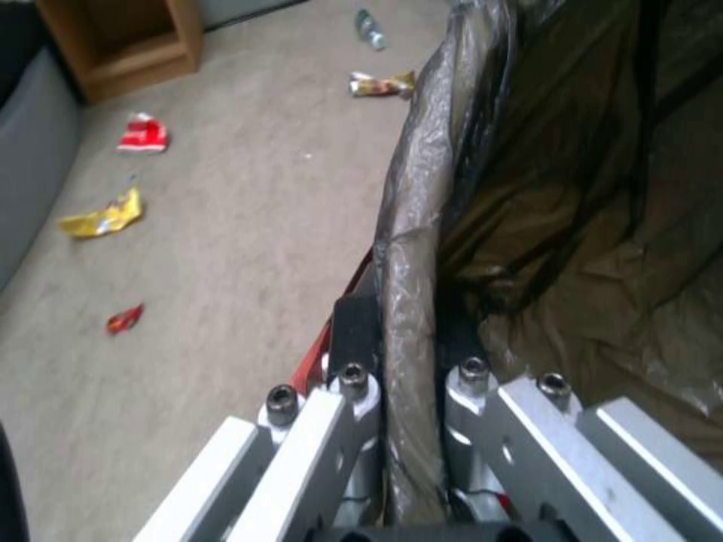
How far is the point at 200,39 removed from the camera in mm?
1429

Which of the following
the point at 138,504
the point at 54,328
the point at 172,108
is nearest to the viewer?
the point at 138,504

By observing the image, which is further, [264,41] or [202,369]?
[264,41]

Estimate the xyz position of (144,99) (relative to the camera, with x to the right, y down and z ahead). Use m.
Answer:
(-0.738, -0.459, 1.263)

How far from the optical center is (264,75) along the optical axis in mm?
1231

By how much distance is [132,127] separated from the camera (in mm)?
1115

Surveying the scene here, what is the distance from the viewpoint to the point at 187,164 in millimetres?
1016

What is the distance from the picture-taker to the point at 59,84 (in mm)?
1103

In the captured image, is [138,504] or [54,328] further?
[54,328]

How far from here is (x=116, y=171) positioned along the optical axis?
3.450ft

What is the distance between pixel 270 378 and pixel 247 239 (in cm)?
29.7

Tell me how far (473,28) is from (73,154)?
53.62 inches

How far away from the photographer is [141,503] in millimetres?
544

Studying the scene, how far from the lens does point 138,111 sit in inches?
48.15

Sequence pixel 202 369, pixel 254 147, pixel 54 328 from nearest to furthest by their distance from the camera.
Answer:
pixel 202 369 < pixel 54 328 < pixel 254 147

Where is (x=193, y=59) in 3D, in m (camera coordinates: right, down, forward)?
(-0.592, -0.588, 1.319)

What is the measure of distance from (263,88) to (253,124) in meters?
0.158

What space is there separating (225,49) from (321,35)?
0.367 meters

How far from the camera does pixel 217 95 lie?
47.48 inches

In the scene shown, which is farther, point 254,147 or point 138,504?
point 254,147

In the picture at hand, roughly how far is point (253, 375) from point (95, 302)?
433 millimetres

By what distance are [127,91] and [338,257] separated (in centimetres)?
107.4

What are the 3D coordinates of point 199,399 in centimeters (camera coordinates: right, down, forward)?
(-26.7, 15.1, 61.7)
